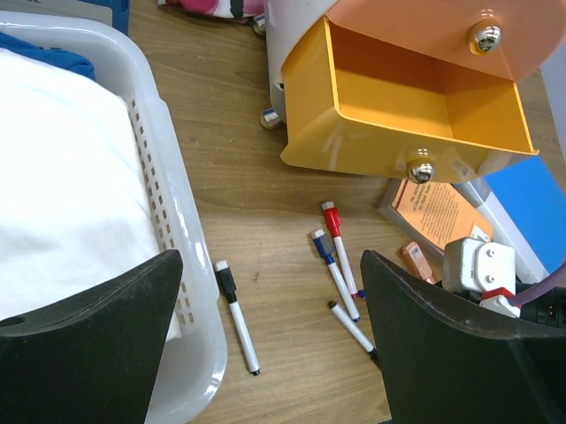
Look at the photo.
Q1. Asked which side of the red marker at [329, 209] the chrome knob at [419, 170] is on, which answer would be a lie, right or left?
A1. left

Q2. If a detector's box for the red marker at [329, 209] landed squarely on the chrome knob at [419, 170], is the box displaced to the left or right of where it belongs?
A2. right

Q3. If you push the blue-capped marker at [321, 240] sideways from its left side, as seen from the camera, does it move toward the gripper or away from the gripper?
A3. away from the gripper

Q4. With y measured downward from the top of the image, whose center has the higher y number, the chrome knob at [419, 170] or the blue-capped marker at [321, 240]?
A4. the blue-capped marker

